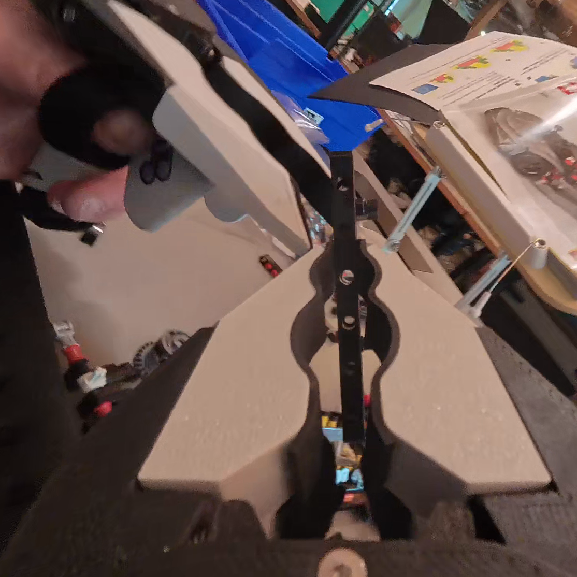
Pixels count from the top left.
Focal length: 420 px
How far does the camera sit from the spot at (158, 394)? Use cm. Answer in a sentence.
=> Along the camera's viewing axis, the spot at (158, 394) is 8.2 cm out.
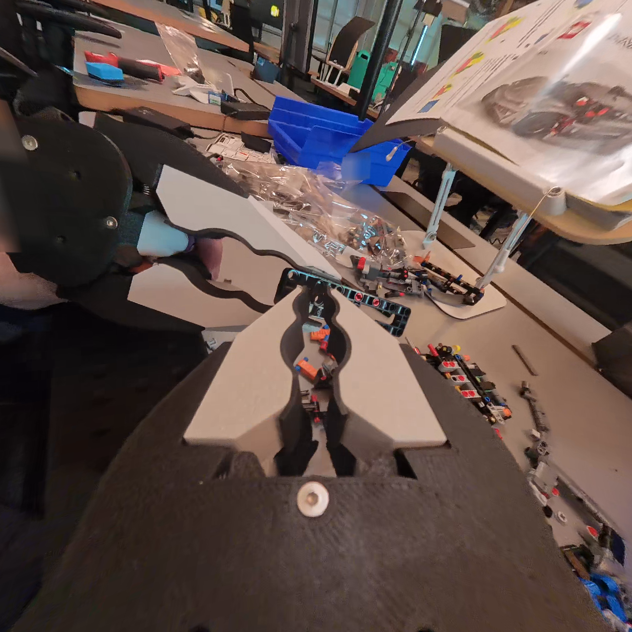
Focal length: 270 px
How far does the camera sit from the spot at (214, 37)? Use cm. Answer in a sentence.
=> Along the camera's viewing axis, the spot at (214, 37) is 136.7 cm out.
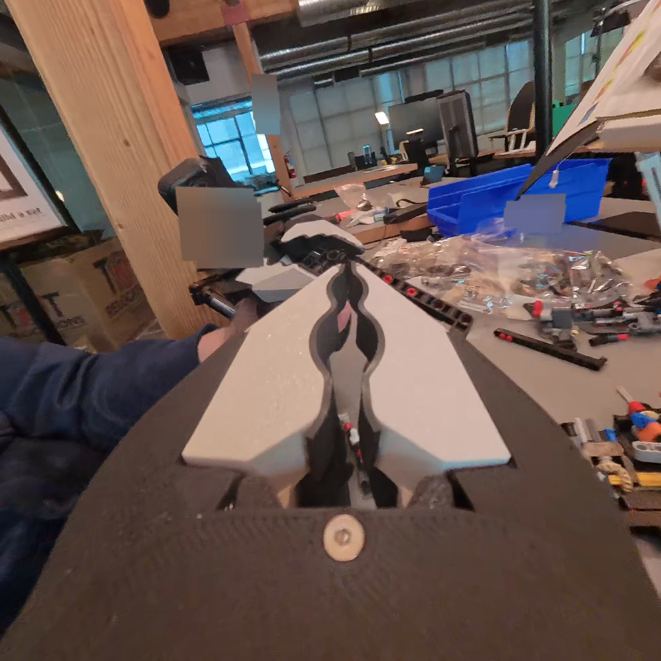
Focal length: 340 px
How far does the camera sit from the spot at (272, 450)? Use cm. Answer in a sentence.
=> Along the camera's viewing axis, the spot at (272, 450) is 6.8 cm out.
